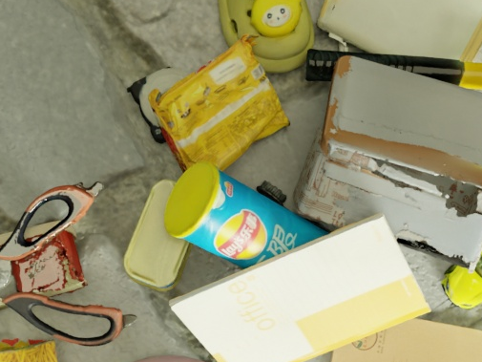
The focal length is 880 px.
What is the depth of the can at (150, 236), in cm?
83.5
